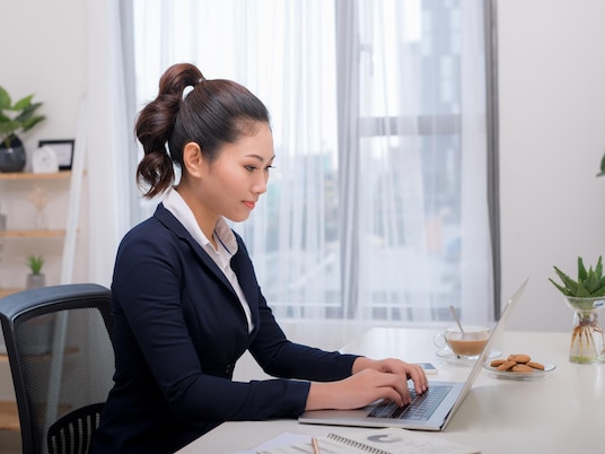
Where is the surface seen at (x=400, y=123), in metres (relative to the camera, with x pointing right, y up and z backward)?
(0.38, 0.41, -3.13)

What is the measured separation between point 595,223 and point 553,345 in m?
1.19

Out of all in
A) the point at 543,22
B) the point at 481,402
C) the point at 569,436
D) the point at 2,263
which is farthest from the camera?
the point at 2,263

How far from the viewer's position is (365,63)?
316 cm

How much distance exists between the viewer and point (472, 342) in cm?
174

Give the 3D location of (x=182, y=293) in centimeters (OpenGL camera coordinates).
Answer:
(-22, -12, -146)

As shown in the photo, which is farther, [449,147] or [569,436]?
[449,147]

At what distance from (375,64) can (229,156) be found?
172 centimetres

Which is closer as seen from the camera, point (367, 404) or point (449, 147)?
point (367, 404)

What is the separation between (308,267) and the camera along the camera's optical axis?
324 centimetres

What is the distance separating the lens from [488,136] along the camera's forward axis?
10.1 ft

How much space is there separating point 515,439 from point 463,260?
1932mm

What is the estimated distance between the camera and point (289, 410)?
4.25 ft

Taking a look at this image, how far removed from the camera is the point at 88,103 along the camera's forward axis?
11.3 ft

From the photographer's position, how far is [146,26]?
134 inches

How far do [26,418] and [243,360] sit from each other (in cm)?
192

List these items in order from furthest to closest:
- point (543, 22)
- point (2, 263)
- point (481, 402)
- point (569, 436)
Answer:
point (2, 263), point (543, 22), point (481, 402), point (569, 436)

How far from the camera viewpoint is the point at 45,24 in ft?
11.7

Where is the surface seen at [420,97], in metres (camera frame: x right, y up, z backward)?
(0.47, 0.51, -3.13)

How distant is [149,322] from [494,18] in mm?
2220

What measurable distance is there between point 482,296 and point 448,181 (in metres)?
0.47

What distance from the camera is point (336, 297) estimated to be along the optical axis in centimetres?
327

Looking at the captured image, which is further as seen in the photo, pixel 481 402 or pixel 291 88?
pixel 291 88
